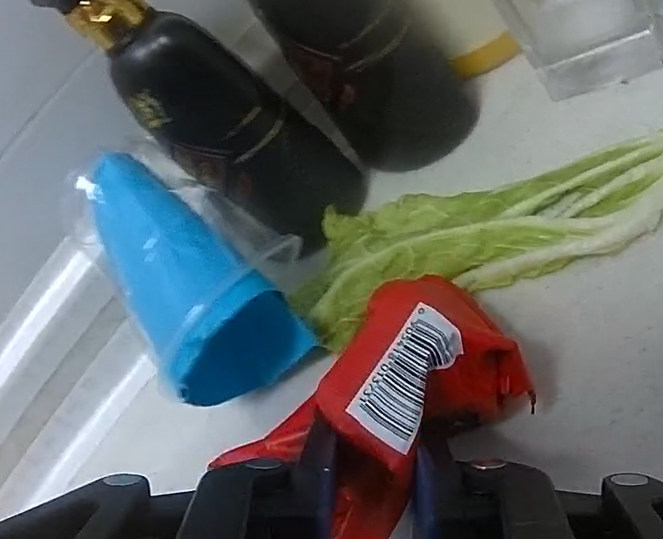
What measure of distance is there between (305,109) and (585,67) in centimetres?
11.0

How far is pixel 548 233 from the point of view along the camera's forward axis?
19.3cm

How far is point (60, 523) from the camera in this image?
0.076m

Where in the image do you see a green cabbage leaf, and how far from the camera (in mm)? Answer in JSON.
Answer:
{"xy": [531, 217], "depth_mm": 196}

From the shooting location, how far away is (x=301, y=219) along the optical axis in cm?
25.8

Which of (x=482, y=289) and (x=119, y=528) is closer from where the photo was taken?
(x=119, y=528)

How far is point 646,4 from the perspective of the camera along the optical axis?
200 millimetres

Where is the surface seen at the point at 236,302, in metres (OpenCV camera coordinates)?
(-0.028, 0.010, 0.190)

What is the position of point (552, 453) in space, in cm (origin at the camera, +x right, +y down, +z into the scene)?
(5.7, 4.8, 15.7)

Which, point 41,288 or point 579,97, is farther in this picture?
point 41,288

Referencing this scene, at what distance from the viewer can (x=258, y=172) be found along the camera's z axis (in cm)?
24.2

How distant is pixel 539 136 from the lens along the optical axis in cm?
23.0

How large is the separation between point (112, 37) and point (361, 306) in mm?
129

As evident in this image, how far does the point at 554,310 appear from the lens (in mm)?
183

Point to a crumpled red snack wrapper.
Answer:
(418, 374)

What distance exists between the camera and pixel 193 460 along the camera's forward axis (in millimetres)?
241

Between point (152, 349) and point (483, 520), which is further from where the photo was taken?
point (152, 349)

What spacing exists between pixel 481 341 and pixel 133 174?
136 millimetres

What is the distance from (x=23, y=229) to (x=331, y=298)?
15.3cm
